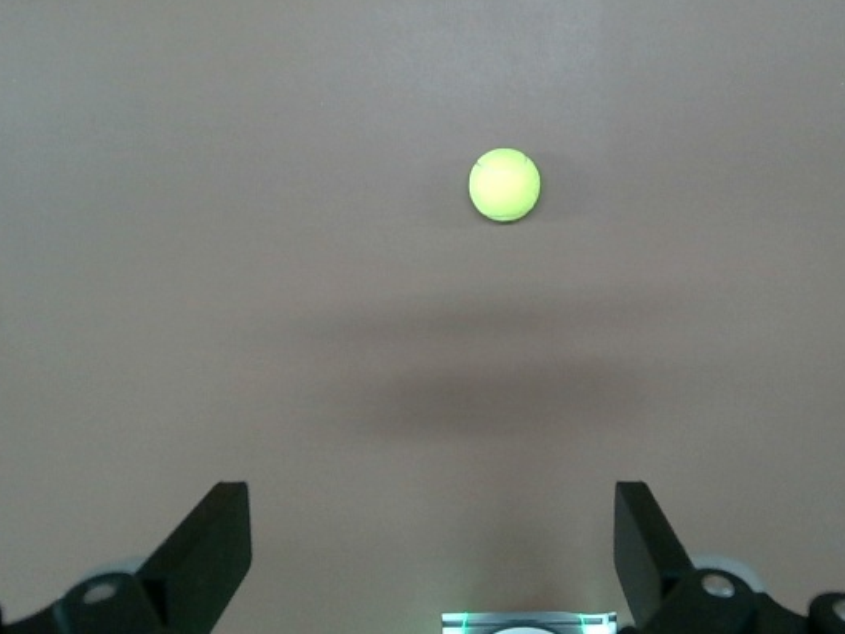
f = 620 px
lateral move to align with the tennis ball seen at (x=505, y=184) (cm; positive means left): -3.9
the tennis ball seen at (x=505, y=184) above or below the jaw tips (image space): above
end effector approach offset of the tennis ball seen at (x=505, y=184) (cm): 40.4
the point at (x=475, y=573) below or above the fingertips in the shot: below
